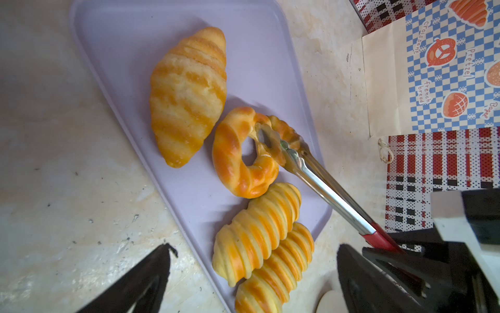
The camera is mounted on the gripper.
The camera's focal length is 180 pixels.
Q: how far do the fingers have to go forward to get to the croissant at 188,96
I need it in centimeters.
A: ~9.5 centimeters
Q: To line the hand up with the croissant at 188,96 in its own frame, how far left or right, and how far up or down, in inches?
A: Left 2.1 inches, then up 2.4 inches
